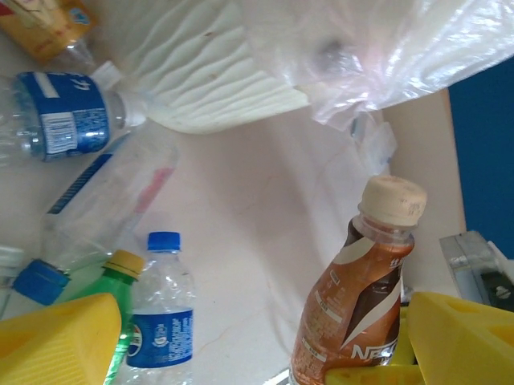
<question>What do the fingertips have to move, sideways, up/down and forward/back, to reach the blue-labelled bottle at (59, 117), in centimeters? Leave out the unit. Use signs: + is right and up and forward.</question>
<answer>[-14.0, 2.4, 14.8]</answer>
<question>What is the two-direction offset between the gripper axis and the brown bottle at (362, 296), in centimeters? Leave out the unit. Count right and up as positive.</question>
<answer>[5.8, -5.9]</answer>
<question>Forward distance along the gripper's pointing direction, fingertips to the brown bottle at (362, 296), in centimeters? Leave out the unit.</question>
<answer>6.7</answer>
